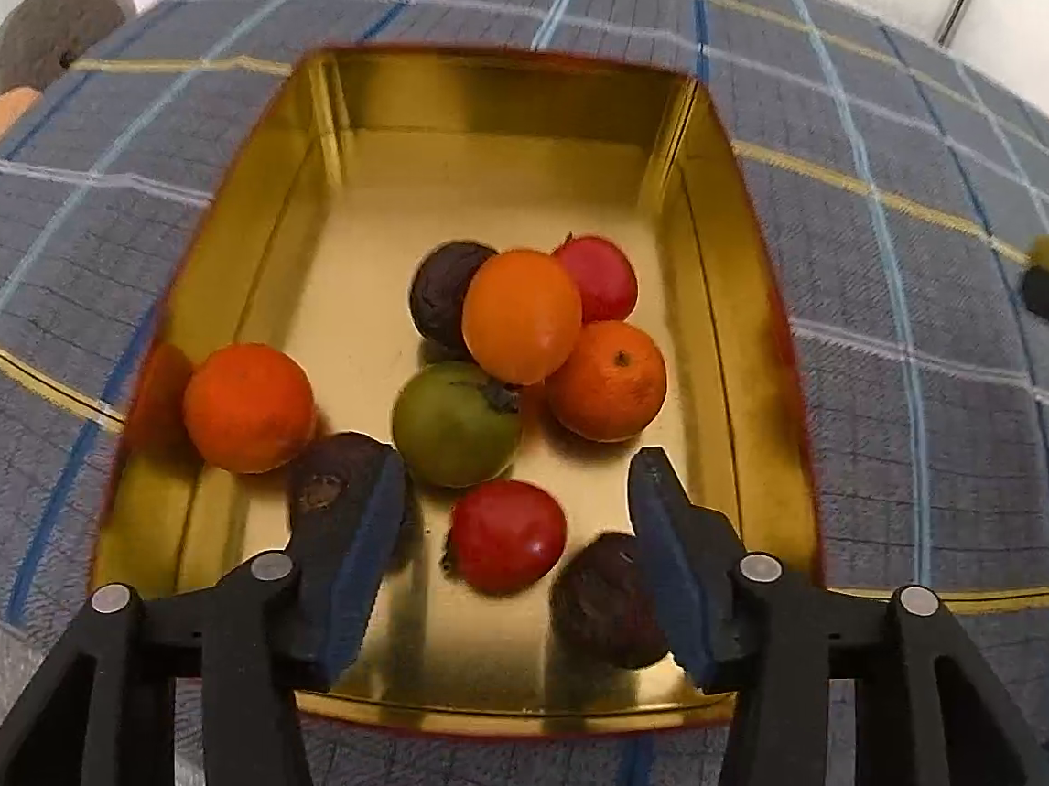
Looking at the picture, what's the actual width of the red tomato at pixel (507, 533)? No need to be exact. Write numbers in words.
Three centimetres
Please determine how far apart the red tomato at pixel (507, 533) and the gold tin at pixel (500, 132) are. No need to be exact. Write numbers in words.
Eighteen centimetres
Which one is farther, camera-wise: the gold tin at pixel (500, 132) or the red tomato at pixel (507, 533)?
The gold tin
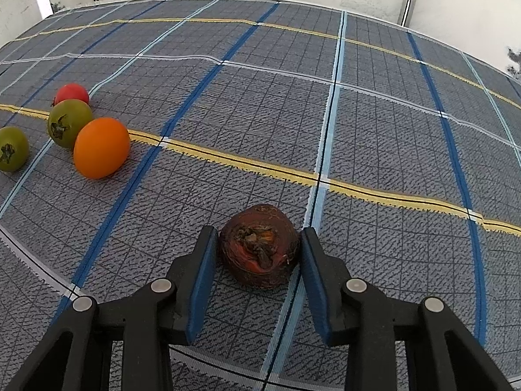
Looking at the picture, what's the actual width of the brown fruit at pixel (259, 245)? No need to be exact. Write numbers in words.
Three centimetres
